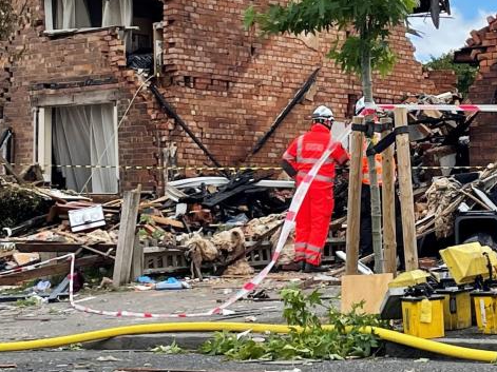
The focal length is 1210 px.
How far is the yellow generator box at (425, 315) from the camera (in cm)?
832.8
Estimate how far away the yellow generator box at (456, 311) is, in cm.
868.0
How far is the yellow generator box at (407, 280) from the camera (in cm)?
872.7
